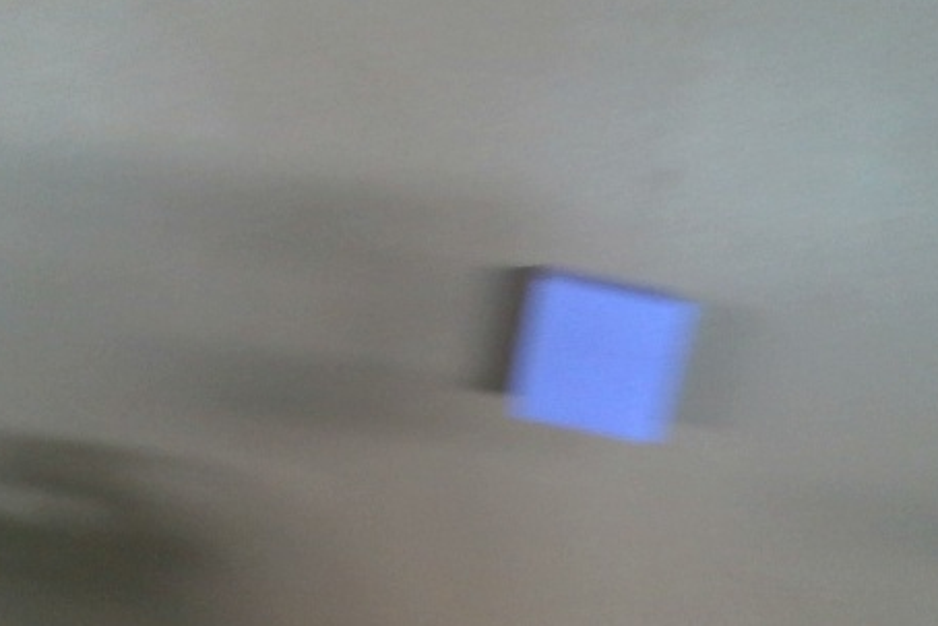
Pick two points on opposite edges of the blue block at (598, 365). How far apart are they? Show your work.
Actual size ≈ 6.1 cm
Opposite edges: (585, 430), (616, 286)
Apparent size = √((616 - 585)² + (430 - 286)²) = 147 px
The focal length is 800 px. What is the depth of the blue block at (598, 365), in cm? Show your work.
Distance from the camera = focal length × actual size / apparent size = 800 × 6.1 / 147 = 33.2 cm
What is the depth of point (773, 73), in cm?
35.0
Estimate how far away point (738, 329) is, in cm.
37.9
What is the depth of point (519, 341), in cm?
39.3
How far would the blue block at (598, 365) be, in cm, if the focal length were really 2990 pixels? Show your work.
Distance from the camera = focal length × actual size / apparent size = 2990 × 6.1 / 147 = 124.1 cm
